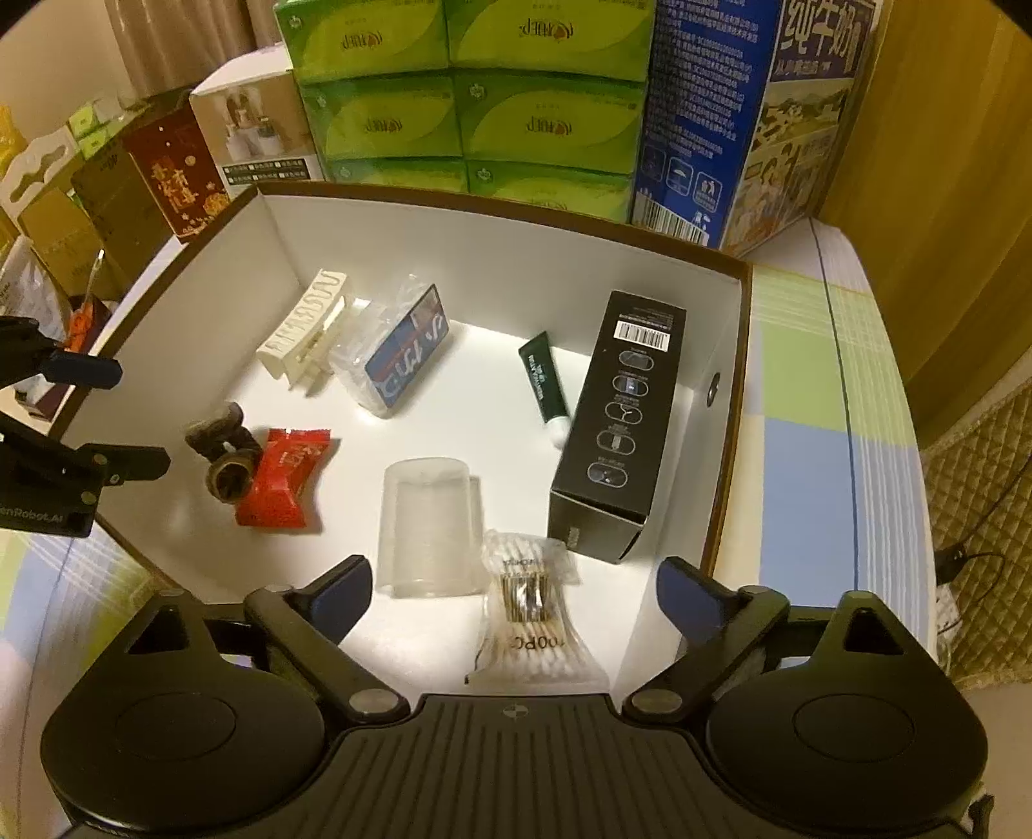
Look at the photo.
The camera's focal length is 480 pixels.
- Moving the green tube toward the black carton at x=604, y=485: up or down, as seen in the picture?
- Down.
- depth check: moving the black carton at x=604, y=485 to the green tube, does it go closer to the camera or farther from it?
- Farther.
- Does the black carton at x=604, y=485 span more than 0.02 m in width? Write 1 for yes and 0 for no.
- 1
